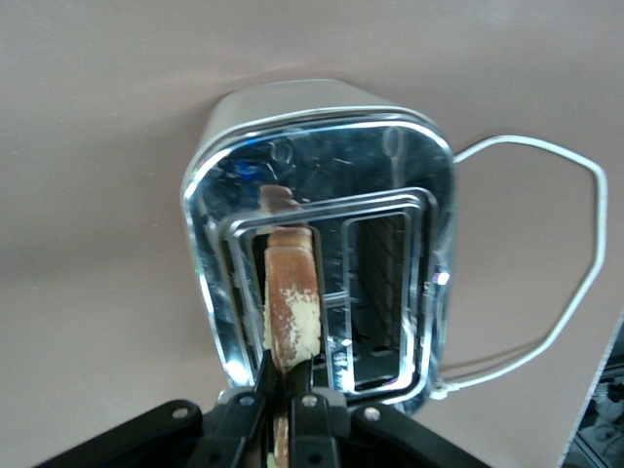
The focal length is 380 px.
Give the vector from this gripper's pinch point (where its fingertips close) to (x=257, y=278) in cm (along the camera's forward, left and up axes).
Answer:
(5.0, 2.1, 3.6)

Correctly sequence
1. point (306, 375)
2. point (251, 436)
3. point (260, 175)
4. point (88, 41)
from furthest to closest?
point (88, 41)
point (260, 175)
point (306, 375)
point (251, 436)

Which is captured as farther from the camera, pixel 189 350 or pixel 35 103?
pixel 189 350

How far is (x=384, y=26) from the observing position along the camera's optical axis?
32.8 centimetres

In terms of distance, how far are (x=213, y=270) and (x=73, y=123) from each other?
22.1cm

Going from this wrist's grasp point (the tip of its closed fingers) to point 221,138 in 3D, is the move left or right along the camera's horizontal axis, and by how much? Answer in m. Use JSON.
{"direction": "left", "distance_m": 0.034}

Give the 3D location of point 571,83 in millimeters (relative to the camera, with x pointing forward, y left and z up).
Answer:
(382, -263, 156)

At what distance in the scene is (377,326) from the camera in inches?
12.00

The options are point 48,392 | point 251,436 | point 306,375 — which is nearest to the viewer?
point 251,436

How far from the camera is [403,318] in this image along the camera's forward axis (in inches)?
10.05

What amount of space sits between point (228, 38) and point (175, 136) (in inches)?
3.79

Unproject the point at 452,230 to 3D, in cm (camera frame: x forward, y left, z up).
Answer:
(22.4, -8.2, 0.3)

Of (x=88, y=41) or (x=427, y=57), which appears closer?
(x=88, y=41)

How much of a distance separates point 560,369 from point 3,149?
776 mm

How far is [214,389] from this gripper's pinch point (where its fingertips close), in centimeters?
37.6

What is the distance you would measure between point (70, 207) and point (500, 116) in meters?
0.433

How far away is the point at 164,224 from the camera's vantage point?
1.234ft

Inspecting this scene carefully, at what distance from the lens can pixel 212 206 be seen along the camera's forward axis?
187mm

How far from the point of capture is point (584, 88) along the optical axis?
388mm

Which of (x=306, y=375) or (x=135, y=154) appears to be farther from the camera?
(x=135, y=154)

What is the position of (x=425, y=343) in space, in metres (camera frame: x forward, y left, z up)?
(0.261, -0.077, -0.075)

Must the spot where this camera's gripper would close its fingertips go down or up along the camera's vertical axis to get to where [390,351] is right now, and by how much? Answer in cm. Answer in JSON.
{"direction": "down", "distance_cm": 3.0}

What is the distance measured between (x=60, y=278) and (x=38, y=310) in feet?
0.161

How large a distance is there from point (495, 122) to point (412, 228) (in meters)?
0.243

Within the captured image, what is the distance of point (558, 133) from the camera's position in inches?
15.99

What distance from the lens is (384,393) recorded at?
0.277 meters

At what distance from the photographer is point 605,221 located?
0.475 meters
